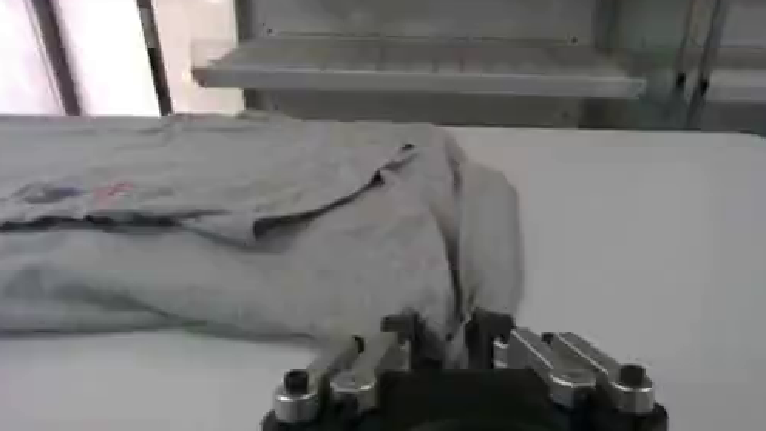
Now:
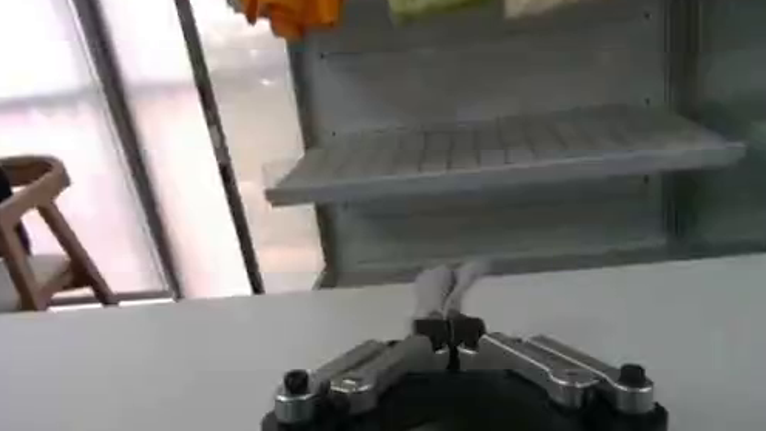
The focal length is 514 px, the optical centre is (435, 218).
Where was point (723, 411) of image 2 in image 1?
[542, 206]
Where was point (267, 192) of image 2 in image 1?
[195, 70]
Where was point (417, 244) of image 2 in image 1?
hidden
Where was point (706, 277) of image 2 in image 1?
[565, 141]
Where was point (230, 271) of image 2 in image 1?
hidden
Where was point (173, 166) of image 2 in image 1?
[95, 46]
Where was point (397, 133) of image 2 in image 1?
[334, 37]
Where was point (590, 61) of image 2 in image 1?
out of view
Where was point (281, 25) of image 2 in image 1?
out of view
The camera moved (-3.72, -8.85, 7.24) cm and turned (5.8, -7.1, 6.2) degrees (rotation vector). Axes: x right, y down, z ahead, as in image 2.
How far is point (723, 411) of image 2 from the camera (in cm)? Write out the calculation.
Same point in image 1: (542, 206)
Lens distortion: small
Corrected for the turn = (542, 206) rotated by (-5.8, 7.1, -6.2) degrees = (612, 243)
Shift in y = 243 − 411 = -168 px
Pixels from centre = 243 − 218 = 25 px
Depth = (focal length × move down − pixels from centre × move ahead) ÷ shift = (514 × (-8.85) − 25 × 7.24) ÷ (-168) = (-4548.9 − 181) ÷ (-168) = -4729.9 ÷ (-168) = 28.2 cm
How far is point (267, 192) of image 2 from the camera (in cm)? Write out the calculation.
Same point in image 1: (195, 70)
Lens distortion: small
Corrected for the turn = (195, 70) rotated by (-5.8, 7.1, -6.2) degrees = (262, 152)
Shift in y = 152 − 192 = -40 px
Pixels from centre = 152 − 218 = -66 px
Depth = (focal length × move down − pixels from centre × move ahead) ÷ shift = (514 × (-8.85) − (-66) × 7.24) ÷ (-40) = (-4548.9 − (-477.84)) ÷ (-40) = -4071.06 ÷ (-40) = 101.8 cm
